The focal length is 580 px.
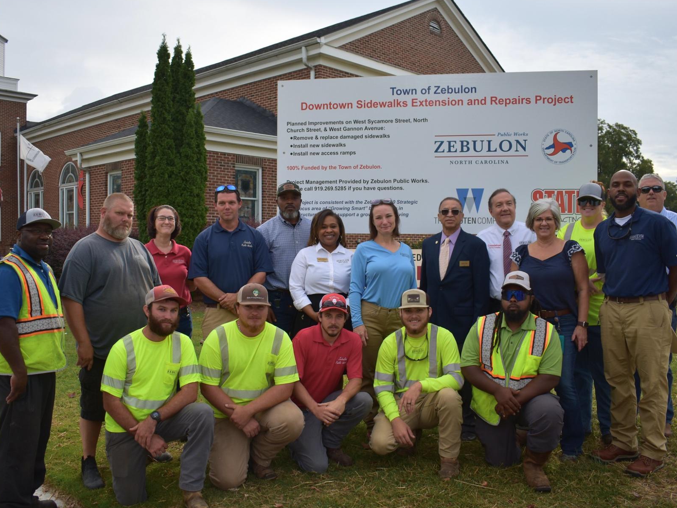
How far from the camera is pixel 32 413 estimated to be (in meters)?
3.47

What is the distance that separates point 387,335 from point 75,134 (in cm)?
2520

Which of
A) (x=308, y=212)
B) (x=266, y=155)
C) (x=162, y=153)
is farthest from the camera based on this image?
(x=266, y=155)

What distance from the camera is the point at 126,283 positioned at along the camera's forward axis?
165 inches

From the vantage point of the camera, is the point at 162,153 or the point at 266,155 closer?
the point at 162,153

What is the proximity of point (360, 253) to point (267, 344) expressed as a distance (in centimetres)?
123

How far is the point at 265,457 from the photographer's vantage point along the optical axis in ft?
14.3

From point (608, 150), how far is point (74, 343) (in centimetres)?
5426

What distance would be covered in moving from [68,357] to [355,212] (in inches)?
198

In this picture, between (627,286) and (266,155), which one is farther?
(266,155)

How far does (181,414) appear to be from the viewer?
3948mm

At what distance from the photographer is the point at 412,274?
16.4 feet

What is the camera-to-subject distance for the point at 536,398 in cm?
434

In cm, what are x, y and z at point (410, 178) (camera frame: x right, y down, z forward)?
(78, -83, 641)

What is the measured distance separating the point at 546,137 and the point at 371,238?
2.44 meters

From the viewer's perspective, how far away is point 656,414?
4.38 m

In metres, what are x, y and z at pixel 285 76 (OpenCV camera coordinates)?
(-1.69, -5.63, 18.41)

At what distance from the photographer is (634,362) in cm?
451

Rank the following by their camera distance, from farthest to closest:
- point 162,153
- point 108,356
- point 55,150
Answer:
point 55,150
point 162,153
point 108,356

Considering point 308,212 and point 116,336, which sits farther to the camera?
point 308,212

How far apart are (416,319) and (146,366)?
6.57ft

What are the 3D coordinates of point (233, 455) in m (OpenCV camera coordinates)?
(-0.77, 1.47, 4.18)

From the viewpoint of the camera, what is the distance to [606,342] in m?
4.58
